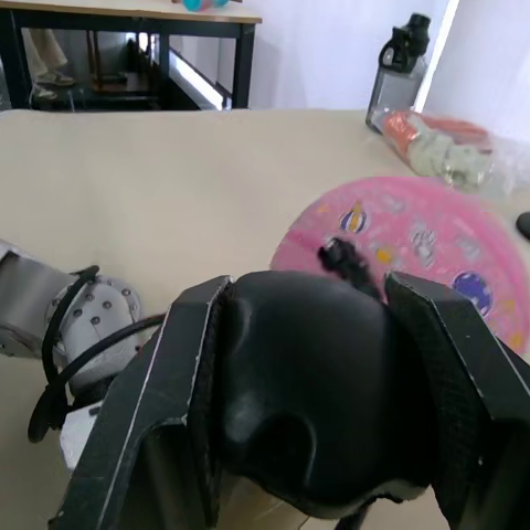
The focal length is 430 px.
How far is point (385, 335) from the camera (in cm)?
7.8
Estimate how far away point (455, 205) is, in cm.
26.7
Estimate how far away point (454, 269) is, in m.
0.245
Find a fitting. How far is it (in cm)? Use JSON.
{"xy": [341, 257], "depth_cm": 22.9}
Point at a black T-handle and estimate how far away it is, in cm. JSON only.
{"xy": [309, 381], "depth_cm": 6.8}
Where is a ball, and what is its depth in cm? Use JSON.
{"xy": [417, 246], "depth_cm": 24.9}
